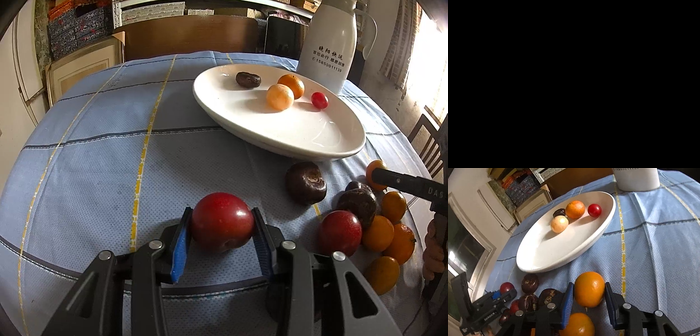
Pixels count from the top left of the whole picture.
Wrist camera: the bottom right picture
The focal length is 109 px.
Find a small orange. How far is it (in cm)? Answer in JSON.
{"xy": [589, 289], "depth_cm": 10.5}
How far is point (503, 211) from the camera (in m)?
1.035
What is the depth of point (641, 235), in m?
0.151
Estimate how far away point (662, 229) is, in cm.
14.0
